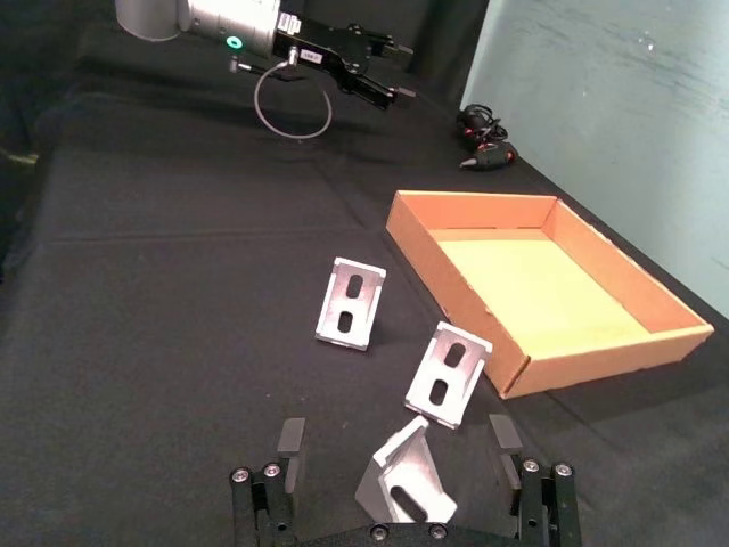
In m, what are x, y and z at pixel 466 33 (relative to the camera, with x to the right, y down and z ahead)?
(0.241, -0.567, 1.049)

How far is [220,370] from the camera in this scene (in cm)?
25.9

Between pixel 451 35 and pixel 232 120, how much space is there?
722mm

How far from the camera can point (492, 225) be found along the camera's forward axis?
0.478m

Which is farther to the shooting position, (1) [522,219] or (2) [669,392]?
(1) [522,219]

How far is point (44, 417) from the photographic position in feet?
0.705

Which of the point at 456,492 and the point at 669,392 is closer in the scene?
the point at 456,492

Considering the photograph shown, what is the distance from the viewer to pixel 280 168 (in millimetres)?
467

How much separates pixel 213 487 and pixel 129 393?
0.070 meters

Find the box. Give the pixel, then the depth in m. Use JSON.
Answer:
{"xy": [537, 285], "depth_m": 0.418}

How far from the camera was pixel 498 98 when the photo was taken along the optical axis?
112.4cm

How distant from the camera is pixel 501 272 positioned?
420mm

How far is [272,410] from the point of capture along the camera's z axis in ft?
0.813

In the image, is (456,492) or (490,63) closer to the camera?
(456,492)

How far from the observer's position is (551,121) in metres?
0.978

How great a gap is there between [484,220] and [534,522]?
1.247 ft

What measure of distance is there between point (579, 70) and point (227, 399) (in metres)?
0.971

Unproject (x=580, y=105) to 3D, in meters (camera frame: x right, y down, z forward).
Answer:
(0.444, -0.347, 0.913)
